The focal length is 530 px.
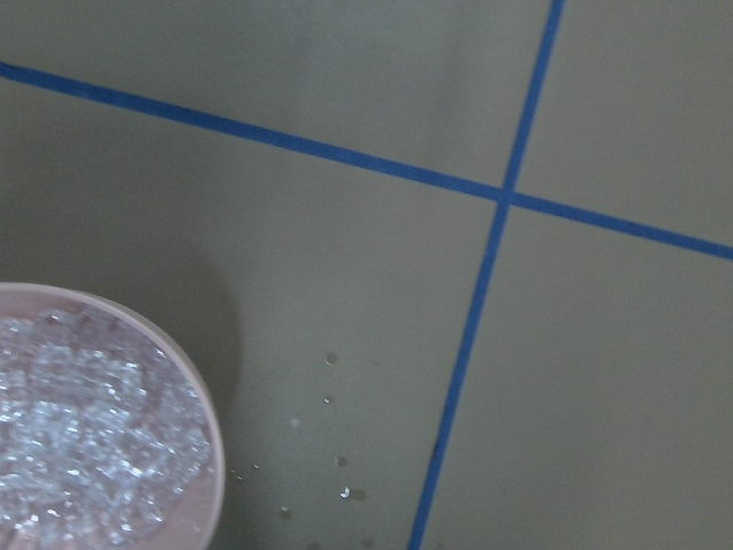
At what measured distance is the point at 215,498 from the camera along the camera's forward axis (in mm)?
279

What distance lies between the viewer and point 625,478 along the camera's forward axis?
427 mm

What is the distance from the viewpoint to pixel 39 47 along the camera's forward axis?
0.33 metres

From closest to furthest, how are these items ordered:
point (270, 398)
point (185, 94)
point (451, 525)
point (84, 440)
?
point (84, 440) < point (185, 94) < point (270, 398) < point (451, 525)

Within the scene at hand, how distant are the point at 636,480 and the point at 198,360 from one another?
35.6 centimetres

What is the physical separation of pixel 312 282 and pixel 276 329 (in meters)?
0.04

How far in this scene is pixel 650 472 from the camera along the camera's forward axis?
43.0 cm

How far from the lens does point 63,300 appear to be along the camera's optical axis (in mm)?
308

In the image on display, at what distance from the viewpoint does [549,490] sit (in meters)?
0.42

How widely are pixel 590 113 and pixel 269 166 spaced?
23.5 cm

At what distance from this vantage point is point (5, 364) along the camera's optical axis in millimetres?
313

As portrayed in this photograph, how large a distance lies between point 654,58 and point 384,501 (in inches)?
15.11

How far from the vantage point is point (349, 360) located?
38.2cm

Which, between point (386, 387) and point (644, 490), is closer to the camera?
point (386, 387)

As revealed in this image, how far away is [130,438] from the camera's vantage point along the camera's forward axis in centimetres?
32.4

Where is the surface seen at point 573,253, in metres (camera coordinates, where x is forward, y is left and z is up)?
(0.398, -0.155, 0.016)

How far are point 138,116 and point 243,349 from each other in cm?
16.8

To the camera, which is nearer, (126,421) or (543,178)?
(126,421)

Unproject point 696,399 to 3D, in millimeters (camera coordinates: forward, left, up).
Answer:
(428, -267, -101)

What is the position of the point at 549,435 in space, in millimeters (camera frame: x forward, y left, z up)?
(412, -142, -124)

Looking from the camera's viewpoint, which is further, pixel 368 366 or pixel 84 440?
pixel 368 366

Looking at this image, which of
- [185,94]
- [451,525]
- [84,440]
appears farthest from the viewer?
[451,525]

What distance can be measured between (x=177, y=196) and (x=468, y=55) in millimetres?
221
